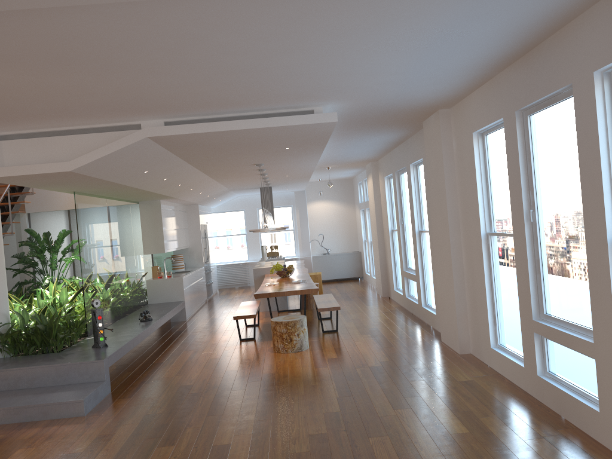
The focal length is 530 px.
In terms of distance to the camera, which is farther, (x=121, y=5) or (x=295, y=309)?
(x=295, y=309)

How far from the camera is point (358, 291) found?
11.7 metres

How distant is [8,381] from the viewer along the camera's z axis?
5431 millimetres

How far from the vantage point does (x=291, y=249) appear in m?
15.1

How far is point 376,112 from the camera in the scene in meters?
5.68

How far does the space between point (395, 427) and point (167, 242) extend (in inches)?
275

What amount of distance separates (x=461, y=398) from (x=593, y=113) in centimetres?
251

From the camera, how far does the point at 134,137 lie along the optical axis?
4.96 m

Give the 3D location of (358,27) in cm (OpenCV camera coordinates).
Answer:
(31, -119, 313)

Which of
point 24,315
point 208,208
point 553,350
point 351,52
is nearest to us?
point 351,52

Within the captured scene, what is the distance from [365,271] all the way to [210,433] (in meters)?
9.70

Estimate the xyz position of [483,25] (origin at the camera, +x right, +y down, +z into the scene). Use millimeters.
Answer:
(1102, -1261, 3284)

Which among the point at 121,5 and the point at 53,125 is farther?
the point at 53,125

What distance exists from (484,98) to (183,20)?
3054 millimetres

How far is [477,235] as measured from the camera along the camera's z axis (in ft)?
17.5

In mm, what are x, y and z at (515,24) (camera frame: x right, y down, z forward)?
(1309, -1279, 3313)

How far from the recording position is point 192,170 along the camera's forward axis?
25.2 feet

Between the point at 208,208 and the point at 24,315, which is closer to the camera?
the point at 24,315

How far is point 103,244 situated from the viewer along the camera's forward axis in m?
7.73

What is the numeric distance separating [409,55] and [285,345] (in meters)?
4.03

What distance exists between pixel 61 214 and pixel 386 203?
20.7 ft

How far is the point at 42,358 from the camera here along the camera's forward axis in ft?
19.1

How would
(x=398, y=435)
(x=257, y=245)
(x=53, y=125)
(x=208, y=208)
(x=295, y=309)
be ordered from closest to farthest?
(x=398, y=435) → (x=53, y=125) → (x=295, y=309) → (x=208, y=208) → (x=257, y=245)
